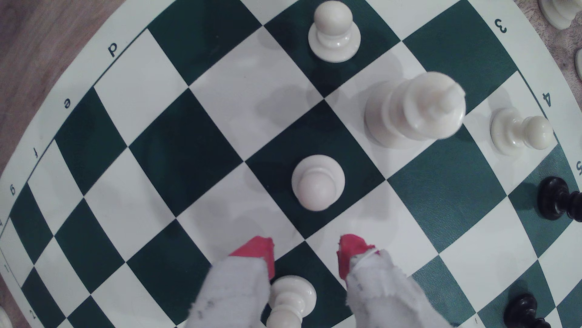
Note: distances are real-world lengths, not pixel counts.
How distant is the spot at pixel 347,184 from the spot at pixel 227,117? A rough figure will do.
About 0.05 metres
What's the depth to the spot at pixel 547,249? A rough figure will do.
About 0.13 metres
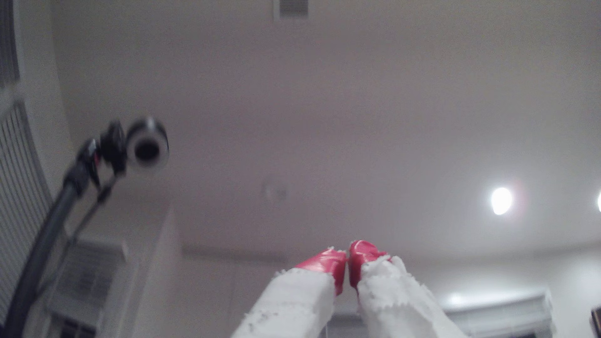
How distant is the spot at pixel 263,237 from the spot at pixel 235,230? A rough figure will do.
About 0.15 metres
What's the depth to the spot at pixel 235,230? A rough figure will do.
About 2.00 metres
